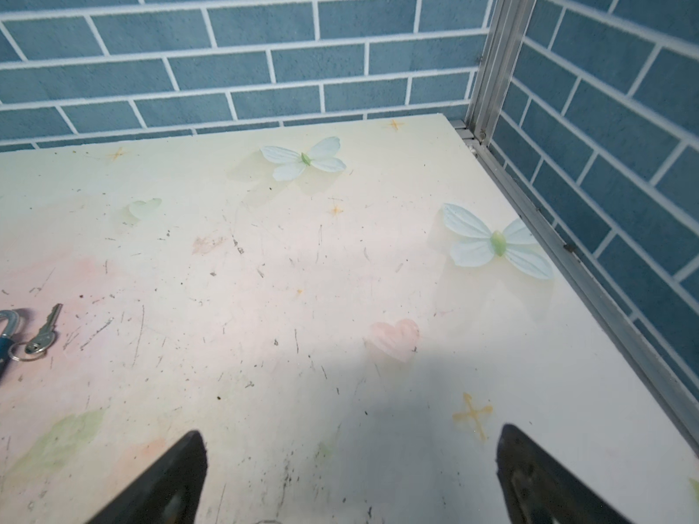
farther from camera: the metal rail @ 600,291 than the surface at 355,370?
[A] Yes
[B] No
A
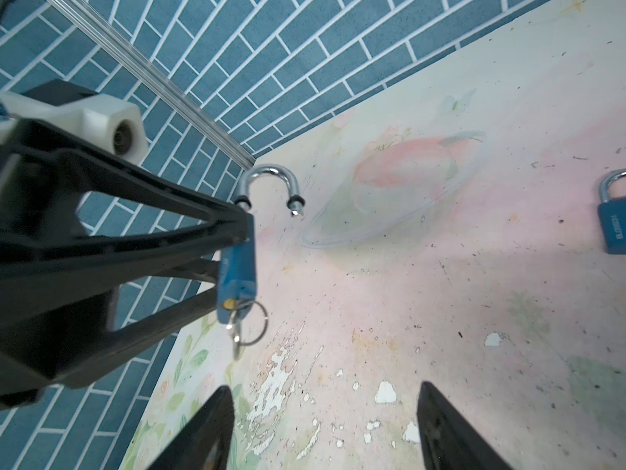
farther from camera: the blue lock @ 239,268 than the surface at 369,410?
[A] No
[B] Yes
A
